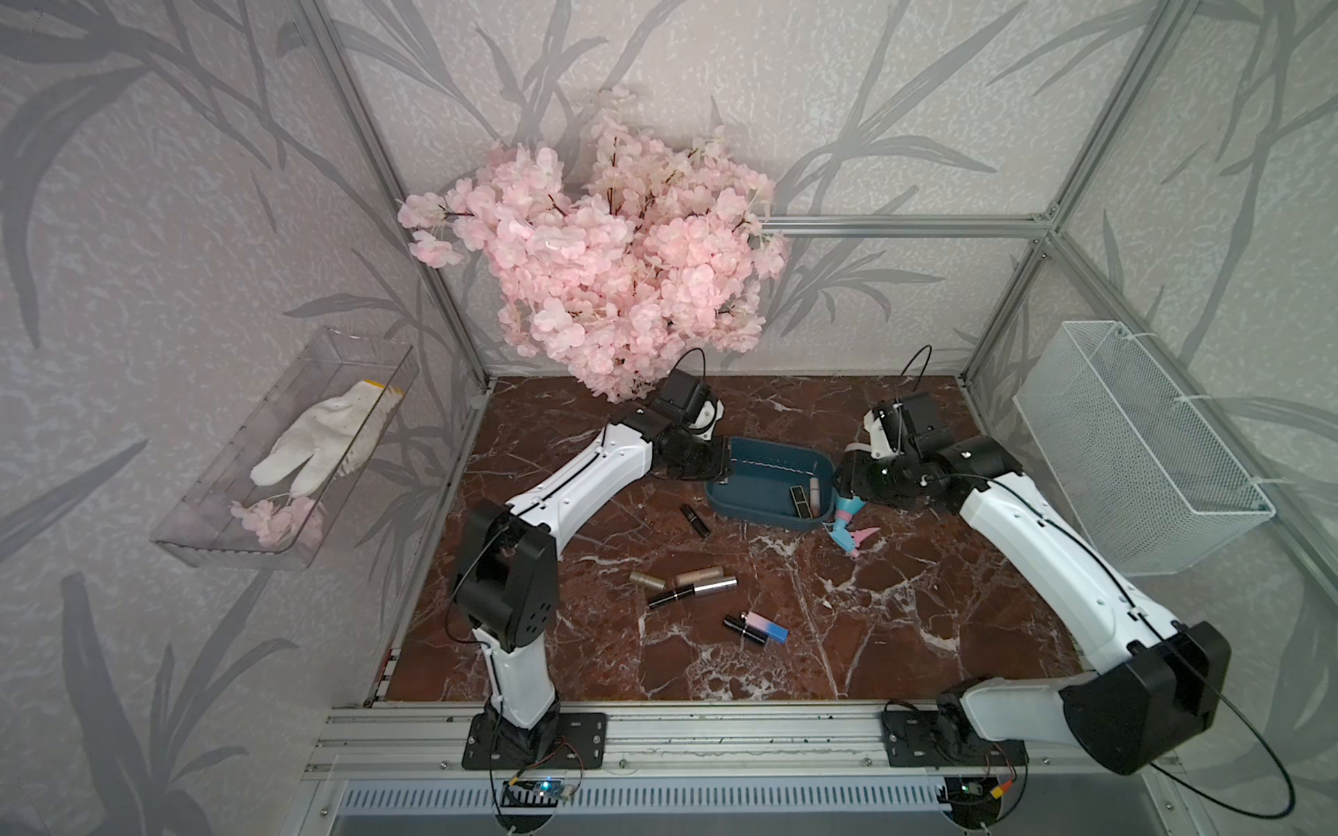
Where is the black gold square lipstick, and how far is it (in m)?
(803, 492), 1.002 m
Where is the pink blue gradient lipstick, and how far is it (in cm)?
(779, 632), 84.3 cm
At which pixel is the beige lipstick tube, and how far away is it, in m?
(706, 574), 0.905 m
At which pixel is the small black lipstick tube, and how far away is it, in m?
(692, 516), 0.975 m
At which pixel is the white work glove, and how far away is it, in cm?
(332, 437), 69.5 cm
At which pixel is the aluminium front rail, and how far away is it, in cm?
(642, 742), 76.3 cm
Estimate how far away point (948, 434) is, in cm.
60.8
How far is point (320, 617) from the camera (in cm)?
76.5
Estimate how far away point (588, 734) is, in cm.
75.0
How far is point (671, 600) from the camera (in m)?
0.875
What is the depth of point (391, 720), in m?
0.782
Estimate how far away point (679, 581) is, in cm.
89.7
